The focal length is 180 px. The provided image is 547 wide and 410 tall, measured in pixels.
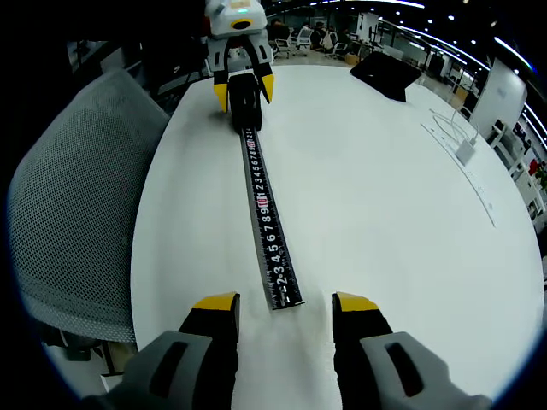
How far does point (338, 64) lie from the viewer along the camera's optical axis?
2955mm

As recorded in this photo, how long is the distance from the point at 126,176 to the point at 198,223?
0.172m

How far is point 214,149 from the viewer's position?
242mm

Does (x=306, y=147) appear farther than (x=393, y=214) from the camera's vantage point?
Yes

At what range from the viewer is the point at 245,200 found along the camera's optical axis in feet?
0.638

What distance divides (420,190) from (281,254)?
0.710ft

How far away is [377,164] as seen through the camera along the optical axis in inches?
8.82

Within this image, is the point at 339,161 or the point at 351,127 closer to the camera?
the point at 339,161

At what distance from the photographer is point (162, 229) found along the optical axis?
176 mm

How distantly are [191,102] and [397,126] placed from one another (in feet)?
1.548

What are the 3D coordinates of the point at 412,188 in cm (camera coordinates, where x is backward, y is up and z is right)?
(-20.3, 3.0, 18.3)

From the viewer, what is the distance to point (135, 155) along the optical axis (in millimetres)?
230

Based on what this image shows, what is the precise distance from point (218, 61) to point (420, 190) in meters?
0.346

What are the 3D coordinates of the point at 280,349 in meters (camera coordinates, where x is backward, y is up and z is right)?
(-0.117, -0.116, 0.000)

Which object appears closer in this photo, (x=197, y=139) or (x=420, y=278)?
(x=420, y=278)

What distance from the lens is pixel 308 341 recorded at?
121 millimetres

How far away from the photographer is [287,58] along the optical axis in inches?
121.93
